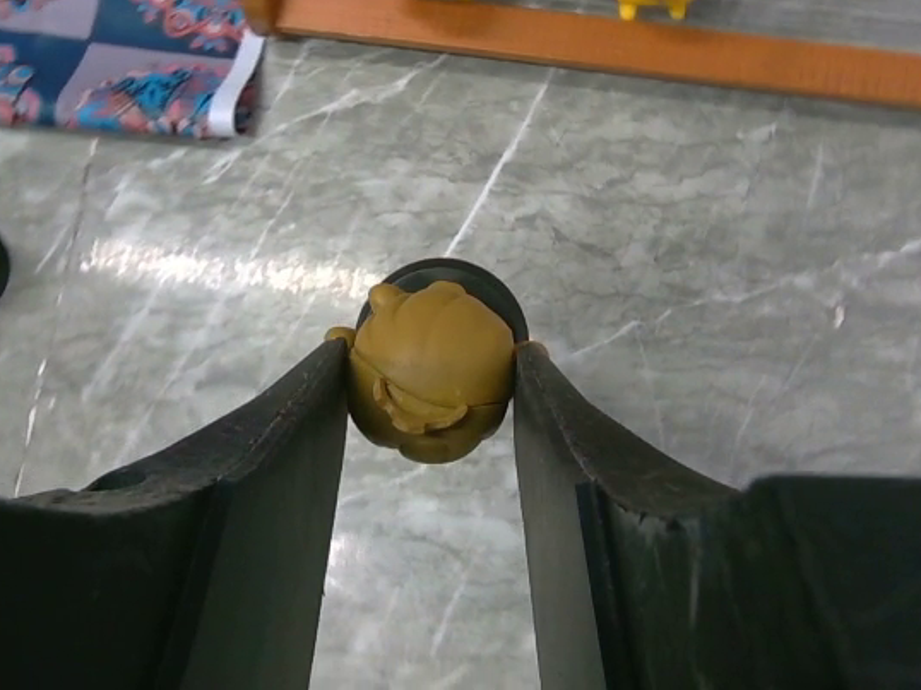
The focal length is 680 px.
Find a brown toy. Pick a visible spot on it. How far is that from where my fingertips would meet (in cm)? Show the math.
Where the fingertips would meet: pixel (428, 359), depth ≈ 14.9 cm
Brown toy: pixel (430, 348), depth ≈ 13.7 cm
Ahead = object depth − fingertip depth = 13.7 − 14.9 = -1.2 cm
Right of the fingertips ≈ 0.1 cm
Down from the fingertips ≈ -0.4 cm
Distance = √(ahead² + right² + down²) = √((-1.2)² + 0.1² + (-0.4)²) = 1.3 cm
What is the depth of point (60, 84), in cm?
30.4
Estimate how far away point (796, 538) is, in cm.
3.2
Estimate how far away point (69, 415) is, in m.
0.294
